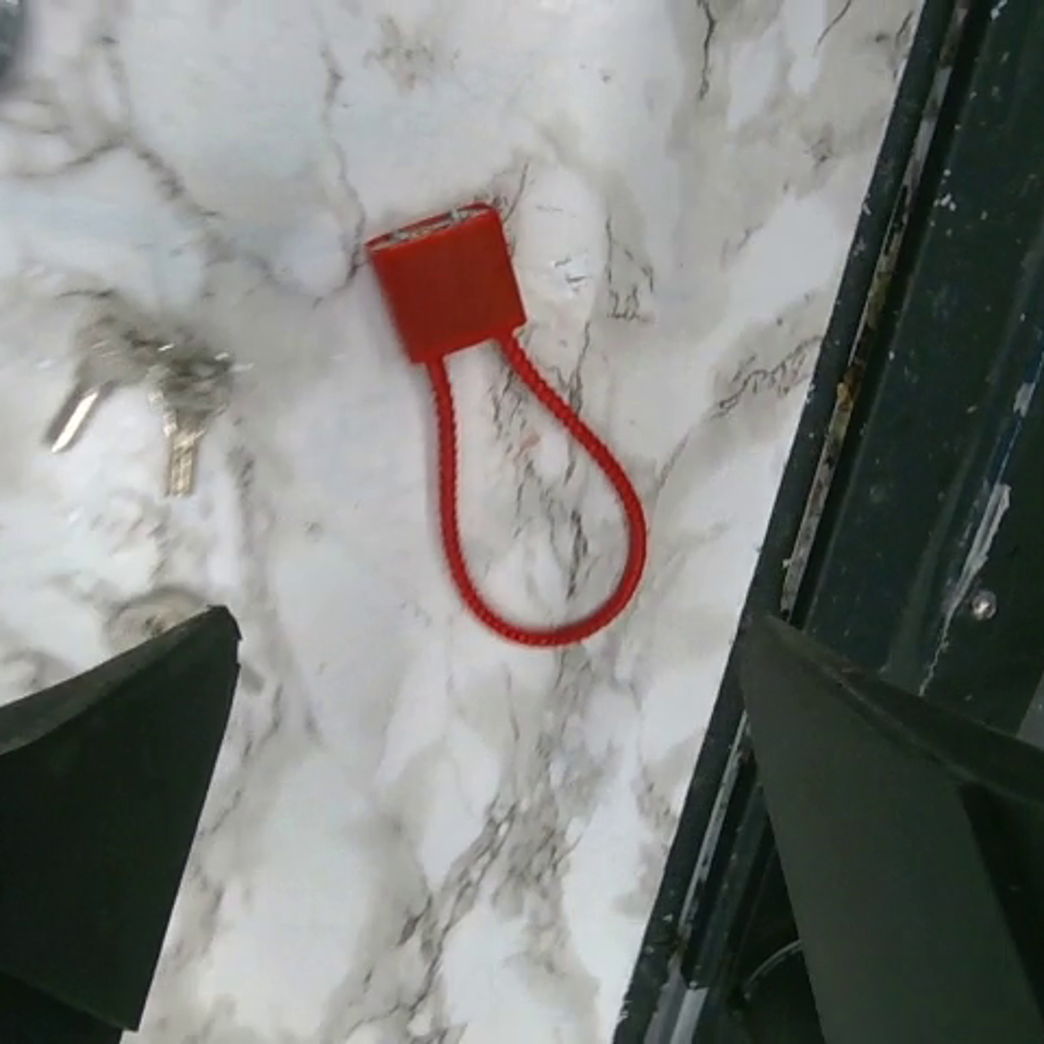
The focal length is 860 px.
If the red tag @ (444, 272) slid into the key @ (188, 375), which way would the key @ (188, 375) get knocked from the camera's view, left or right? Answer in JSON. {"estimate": "left"}
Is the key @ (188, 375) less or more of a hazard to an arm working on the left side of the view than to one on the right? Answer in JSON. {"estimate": "more"}
